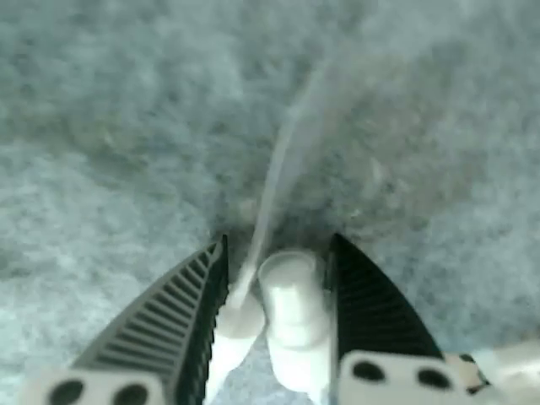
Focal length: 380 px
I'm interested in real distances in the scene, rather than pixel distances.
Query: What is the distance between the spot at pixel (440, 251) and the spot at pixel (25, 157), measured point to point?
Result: 12.8 cm.
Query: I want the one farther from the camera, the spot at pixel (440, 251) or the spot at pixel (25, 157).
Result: The spot at pixel (440, 251).
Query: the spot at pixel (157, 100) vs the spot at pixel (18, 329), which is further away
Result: The spot at pixel (18, 329).
